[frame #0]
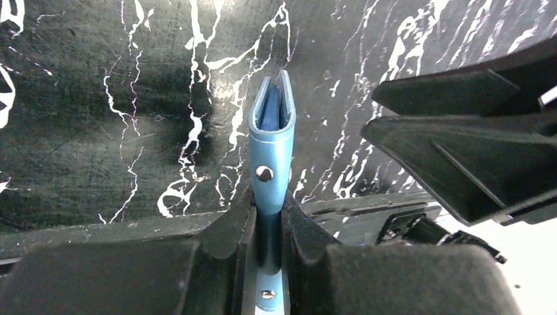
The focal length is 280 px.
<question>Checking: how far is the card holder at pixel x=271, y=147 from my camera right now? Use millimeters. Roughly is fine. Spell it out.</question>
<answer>Ninety-five millimetres</answer>
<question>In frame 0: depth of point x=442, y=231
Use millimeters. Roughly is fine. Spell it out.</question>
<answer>Five hundred four millimetres</answer>
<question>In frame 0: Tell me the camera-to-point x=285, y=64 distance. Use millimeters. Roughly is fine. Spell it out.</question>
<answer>Two hundred twenty-two millimetres</answer>
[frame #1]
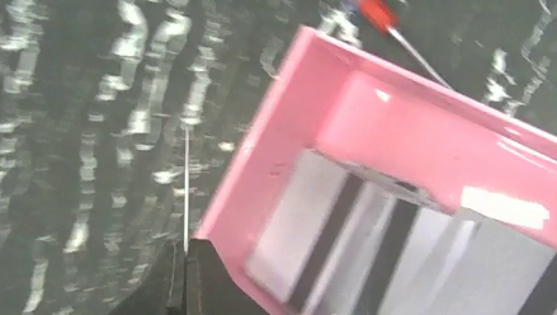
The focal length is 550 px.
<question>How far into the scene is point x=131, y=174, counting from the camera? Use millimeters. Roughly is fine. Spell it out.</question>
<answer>Four hundred nine millimetres</answer>
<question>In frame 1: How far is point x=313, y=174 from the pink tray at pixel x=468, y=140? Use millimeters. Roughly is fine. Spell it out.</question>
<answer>Eighty-four millimetres</answer>
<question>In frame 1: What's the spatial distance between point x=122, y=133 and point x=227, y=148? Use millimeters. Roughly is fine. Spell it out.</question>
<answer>Ninety-six millimetres</answer>
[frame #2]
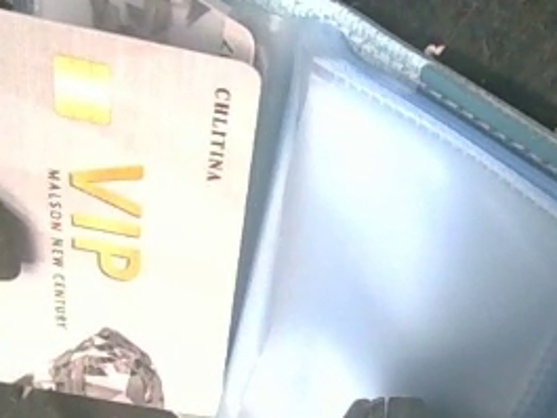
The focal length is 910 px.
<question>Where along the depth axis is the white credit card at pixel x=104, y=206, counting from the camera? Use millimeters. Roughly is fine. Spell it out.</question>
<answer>One hundred sixty-four millimetres</answer>
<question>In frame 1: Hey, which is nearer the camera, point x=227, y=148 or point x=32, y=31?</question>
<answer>Point x=227, y=148</answer>
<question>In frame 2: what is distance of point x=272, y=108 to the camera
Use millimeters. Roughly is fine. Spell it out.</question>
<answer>One hundred fifty-four millimetres</answer>
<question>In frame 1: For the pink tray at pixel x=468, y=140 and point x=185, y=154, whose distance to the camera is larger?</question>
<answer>Point x=185, y=154</answer>
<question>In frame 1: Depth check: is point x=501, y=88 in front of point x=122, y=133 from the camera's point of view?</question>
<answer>Yes</answer>
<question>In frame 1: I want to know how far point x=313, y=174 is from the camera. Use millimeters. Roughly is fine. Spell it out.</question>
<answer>Three hundred twenty-seven millimetres</answer>
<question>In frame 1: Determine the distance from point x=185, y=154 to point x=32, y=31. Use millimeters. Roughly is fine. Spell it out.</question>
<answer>Two hundred seven millimetres</answer>
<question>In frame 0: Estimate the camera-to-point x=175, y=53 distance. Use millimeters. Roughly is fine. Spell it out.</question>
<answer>One hundred seventy-six millimetres</answer>
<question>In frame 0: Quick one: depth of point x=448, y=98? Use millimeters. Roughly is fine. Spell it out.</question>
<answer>One hundred seventy-one millimetres</answer>
